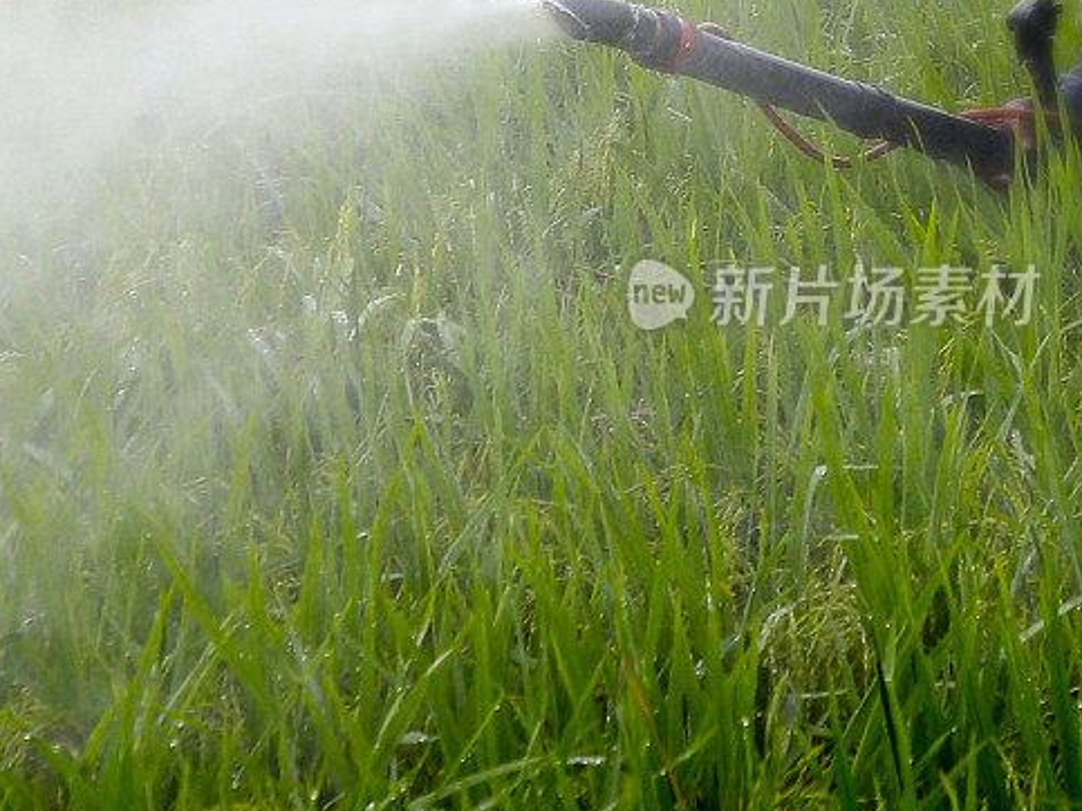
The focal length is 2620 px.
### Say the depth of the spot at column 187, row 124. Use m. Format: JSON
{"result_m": 4.648}

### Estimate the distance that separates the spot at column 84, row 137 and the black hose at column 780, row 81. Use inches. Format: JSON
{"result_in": 50.5}

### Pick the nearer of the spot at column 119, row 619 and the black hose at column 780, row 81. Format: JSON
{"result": "spot at column 119, row 619"}

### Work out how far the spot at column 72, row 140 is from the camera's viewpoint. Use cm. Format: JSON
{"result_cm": 465.9}

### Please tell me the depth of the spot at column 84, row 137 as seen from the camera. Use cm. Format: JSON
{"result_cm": 465.9}

